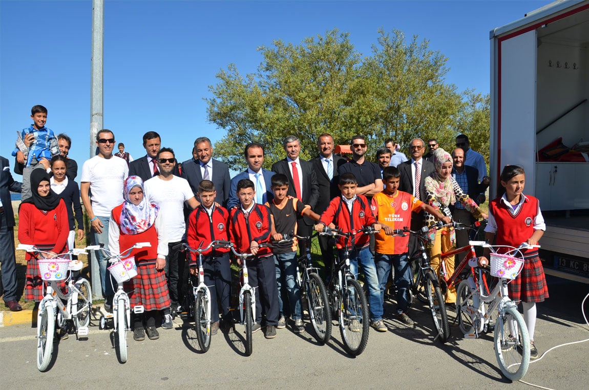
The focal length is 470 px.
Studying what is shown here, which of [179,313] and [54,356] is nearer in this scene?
[54,356]

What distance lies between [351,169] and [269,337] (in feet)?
7.89

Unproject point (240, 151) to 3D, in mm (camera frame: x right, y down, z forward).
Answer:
(-2863, -2321, 25047)

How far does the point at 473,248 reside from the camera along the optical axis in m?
4.66

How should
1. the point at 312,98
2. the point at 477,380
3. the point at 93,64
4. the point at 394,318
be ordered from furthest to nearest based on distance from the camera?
the point at 312,98 → the point at 93,64 → the point at 394,318 → the point at 477,380

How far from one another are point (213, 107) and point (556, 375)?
2359cm

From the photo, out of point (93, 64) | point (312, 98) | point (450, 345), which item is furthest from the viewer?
point (312, 98)

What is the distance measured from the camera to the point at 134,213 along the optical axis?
15.9 ft

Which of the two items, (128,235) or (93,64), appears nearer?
(128,235)

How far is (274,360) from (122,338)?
4.61 feet

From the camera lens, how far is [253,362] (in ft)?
14.4

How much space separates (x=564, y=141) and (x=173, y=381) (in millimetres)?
6988

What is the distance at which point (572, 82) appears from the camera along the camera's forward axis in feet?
25.0

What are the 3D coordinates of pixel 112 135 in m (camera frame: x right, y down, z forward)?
(-2.28, -0.74, 5.93)

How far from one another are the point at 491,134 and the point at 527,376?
11.4ft

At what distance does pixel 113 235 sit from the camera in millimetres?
4957

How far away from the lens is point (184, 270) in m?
5.73

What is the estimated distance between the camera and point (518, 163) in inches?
242

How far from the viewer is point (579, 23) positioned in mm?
6383

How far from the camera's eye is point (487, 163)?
22828mm

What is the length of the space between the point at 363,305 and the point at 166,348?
204cm

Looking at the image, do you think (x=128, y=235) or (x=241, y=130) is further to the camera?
(x=241, y=130)

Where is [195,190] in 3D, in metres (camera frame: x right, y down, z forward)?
(-1.26, -0.06, 6.03)
